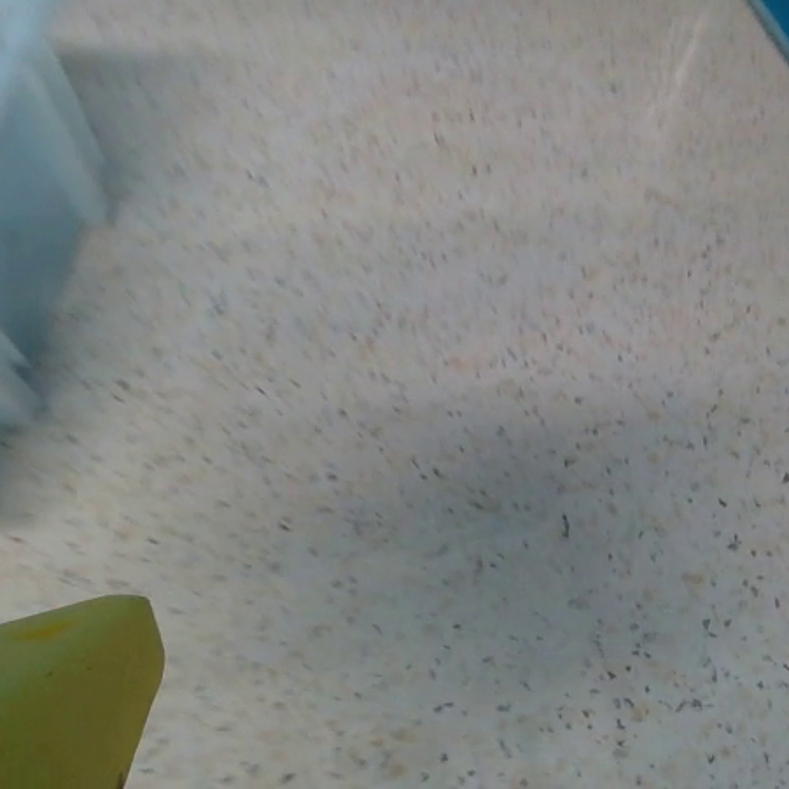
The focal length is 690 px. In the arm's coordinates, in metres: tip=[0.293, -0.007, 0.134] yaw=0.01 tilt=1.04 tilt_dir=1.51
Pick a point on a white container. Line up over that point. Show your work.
White container: at (11, 151)
Spot straight below the gripper: (445, 730)
Gap right in the picture ≈ -0.142 m
Gap up in the picture ≈ 0.151 m
Picture right, in the arm's axes = (cos(yaw), sin(yaw)) = (cos(0.01), sin(0.01)) = (1.000, 0.010)
Picture up, in the arm's axes = (-sin(yaw), cos(yaw)) = (-0.010, 1.000)
Move = gap right * picture right + gap up * picture up = -0.142 * (1.000, 0.010) + 0.151 * (-0.010, 1.000) = (-0.144, 0.150) m
Target = tip + move = (0.293, -0.007) + (-0.144, 0.150) = (0.149, 0.143) m
Distance to move = sqrt((-0.144)^2 + 0.150^2) = 0.208 m
Lined up to begin with (within 0.02 m)? 0.208 >= 0.02, so no
